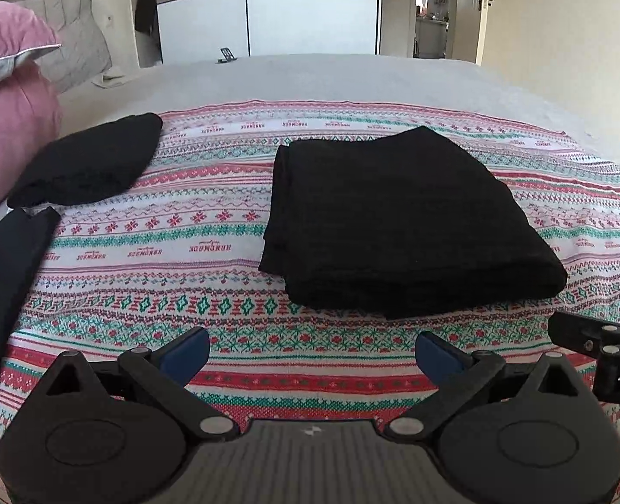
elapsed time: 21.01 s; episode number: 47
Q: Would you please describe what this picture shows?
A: A robot gripper faces a bed covered with a patterned textile, with folded dark fabric lying on it and pillows to the left.
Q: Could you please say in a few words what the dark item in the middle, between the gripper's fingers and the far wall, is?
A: A folded black cloth
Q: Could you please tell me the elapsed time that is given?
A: The elapsed time is 21.01 s.
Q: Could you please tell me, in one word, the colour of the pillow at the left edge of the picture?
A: Pink
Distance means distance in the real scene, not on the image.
Q: Report the point-to-point distance between the spot at pixel (381, 314) and the spot at pixel (464, 322).
A: I'd say 6.6 cm.
Q: How far apart, point to point, are the spot at pixel (387, 326) and the patterned blanket near (201, 238)?
A: That's roughly 18.6 cm.
